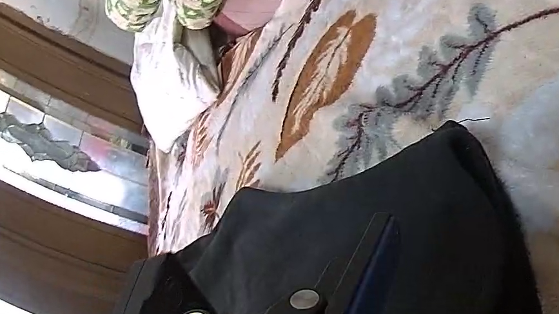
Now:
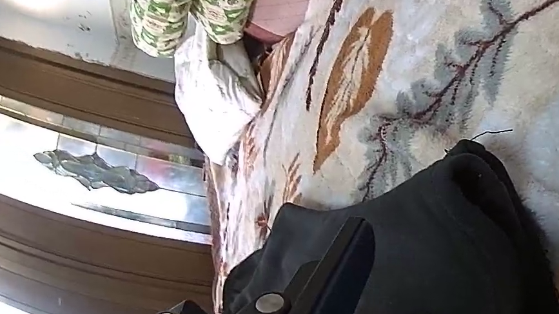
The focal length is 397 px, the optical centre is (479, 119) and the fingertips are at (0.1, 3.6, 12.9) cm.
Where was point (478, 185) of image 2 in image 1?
[468, 156]
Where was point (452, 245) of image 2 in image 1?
[437, 212]
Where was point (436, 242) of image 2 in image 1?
[417, 208]
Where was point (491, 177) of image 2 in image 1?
[477, 152]
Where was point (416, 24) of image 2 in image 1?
[401, 27]
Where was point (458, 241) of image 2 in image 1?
[443, 209]
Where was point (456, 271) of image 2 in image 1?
[435, 233]
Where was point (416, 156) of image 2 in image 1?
[397, 138]
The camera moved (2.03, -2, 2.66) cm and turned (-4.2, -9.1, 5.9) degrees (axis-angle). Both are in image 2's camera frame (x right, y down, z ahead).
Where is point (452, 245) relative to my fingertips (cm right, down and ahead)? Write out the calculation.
In image 1: (437, 212)
Lens distortion: small
Without the rotation = (437, 212) rotated by (4.2, 9.1, -5.9) degrees = (508, 182)
Parallax in y = 182 - 245 = -63 px
Pixels from centre = 182 - 119 = 63 px
Depth = (focal length · move down - pixels from centre · move ahead) / parallax = (397 · (-2) - 63 · 2.66) / (-63) = (-794 - 167.58) / (-63) = -961.58 / (-63) = 15.3 cm
Right of the camera ≈ -1.1 cm
Down from the camera ≈ 5.0 cm
Offset = (right, down, depth) - fingertips = (-1.1, 5.0, 15.3) - (0.1, 3.6, 12.9) = (-1.2, 1.4, 2.4) cm
Is that point where the fingertips would close? no
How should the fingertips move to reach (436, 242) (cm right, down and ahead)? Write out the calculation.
In image 1: (417, 208)
Lens distortion: small
Without the rotation = (417, 208) rotated by (4.2, 9.1, -5.9) degrees = (489, 180)
Parallax in y = 180 - 242 = -62 px
Pixels from centre = 180 - 119 = 61 px
Depth = (focal length · move down - pixels from centre · move ahead) / parallax = (397 · (-2) - 61 · 2.66) / (-62) = (-794 - 162.26) / (-62) = -956.26 / (-62) = 15.4 cm
Right of the camera ≈ -1.7 cm
Down from the camera ≈ 5.0 cm
Offset = (right, down, depth) - fingertips = (-1.7, 5.0, 15.4) - (0.1, 3.6, 12.9) = (-1.8, 1.4, 2.5) cm
Is that point where the fingertips would close? no
